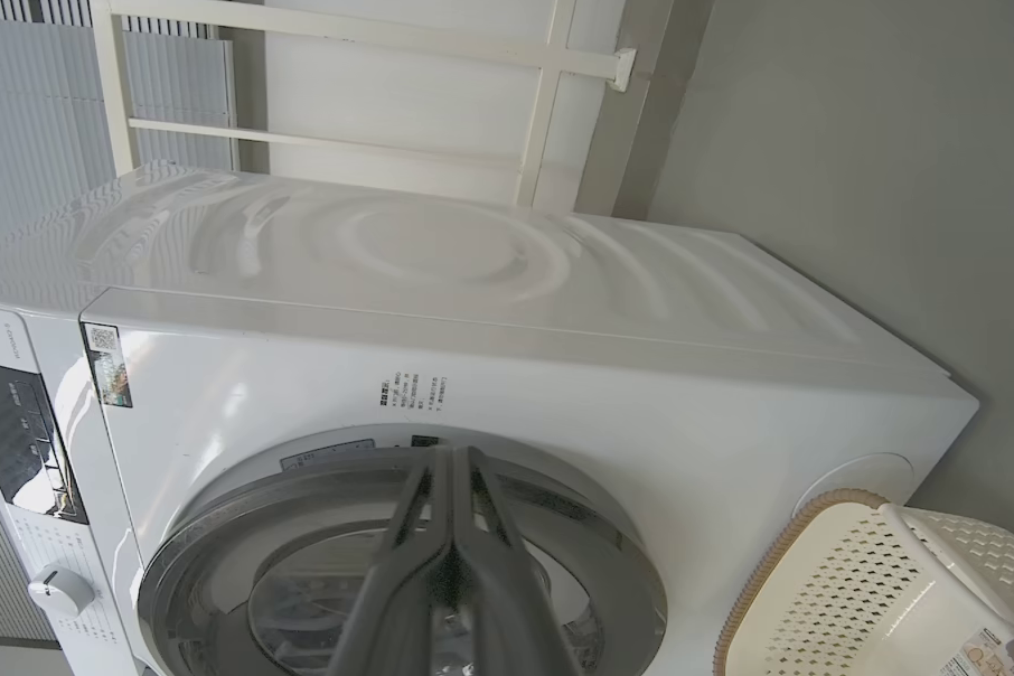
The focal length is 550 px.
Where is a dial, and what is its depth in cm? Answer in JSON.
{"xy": [59, 591], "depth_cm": 52.3}
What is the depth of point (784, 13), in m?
0.718
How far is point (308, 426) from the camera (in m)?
0.418
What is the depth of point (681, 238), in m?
0.715
